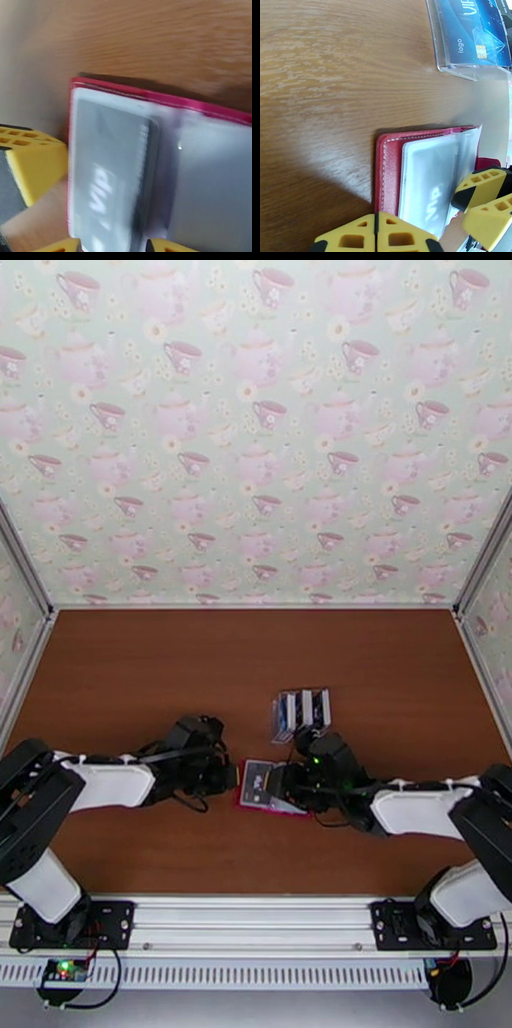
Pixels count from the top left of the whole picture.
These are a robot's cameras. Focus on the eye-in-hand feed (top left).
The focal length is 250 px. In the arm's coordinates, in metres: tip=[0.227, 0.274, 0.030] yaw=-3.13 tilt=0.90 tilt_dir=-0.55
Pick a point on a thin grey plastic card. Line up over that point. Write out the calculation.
Thin grey plastic card: at (106, 182)
Going straight down, the gripper lands at: (150, 229)
Error right in the picture ≈ -0.026 m
Error up in the picture ≈ 0.017 m
Picture right, in the arm's axes = (cos(yaw), sin(yaw)) = (cos(-3.13), sin(-3.13)) = (-1.000, -0.012)
Picture up, in the arm's axes = (-sin(yaw), cos(yaw)) = (0.012, -1.000)
Move = error right * picture right + error up * picture up = -0.026 * (-1.000, -0.012) + 0.017 * (0.012, -1.000) = (0.026, -0.017) m
New position = tip + move = (0.227, 0.274) + (0.026, -0.017) = (0.253, 0.257) m
Distance to move = sqrt(0.026^2 + (-0.017)^2) = 0.031 m
Lined up before the move (within 0.02 m)? 0.031 >= 0.02, so no
